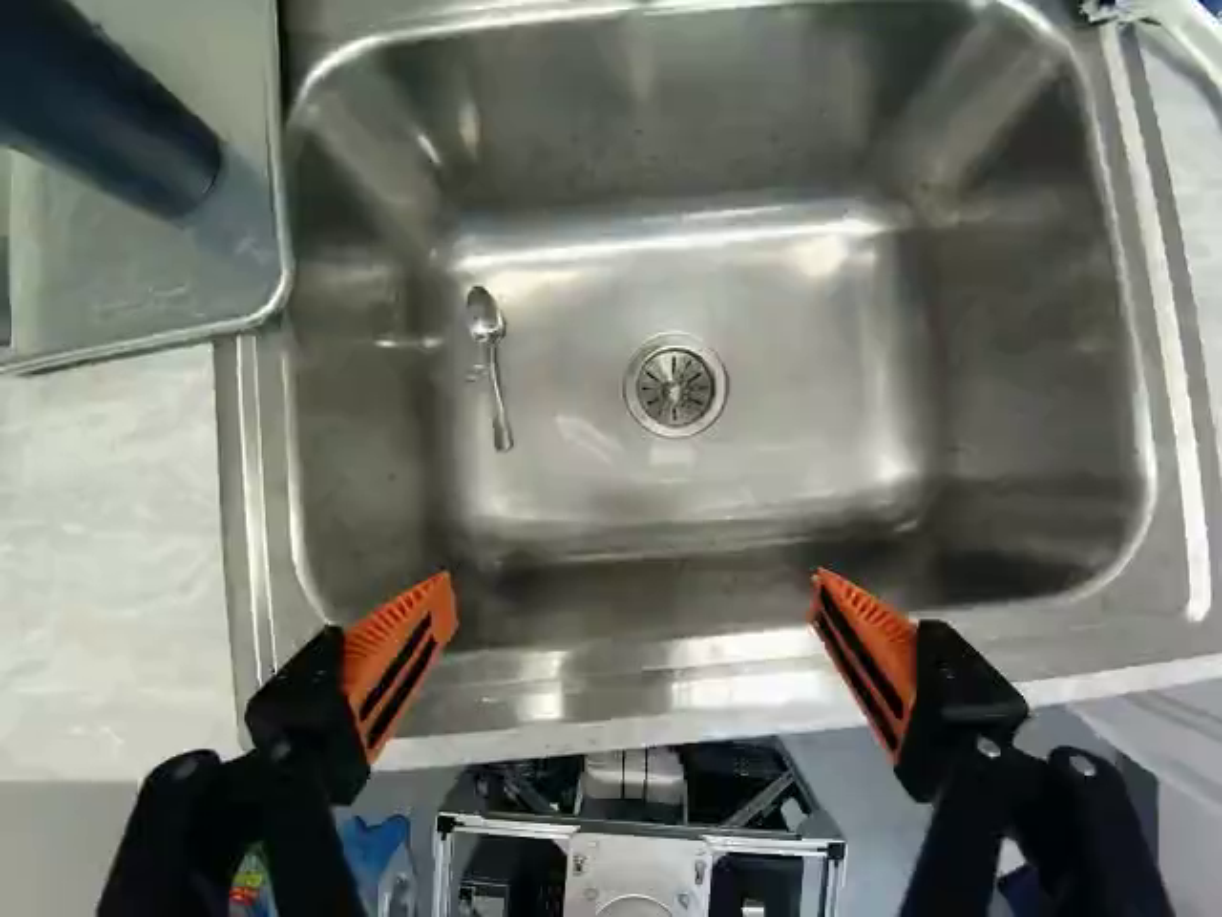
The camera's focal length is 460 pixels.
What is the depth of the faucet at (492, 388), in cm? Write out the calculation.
Real size ≈ 17.5 cm
Endpoints: (482, 286), (499, 452)
Size in the image = sqrt((499 - 482)^2 + (452 - 286)^2) = 167 px
Depth = focal length * real size / size in the image = 460 * 17.5 / 167 = 48.2 cm
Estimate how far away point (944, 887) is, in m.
0.077
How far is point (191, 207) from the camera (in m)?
0.290
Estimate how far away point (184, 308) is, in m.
0.295
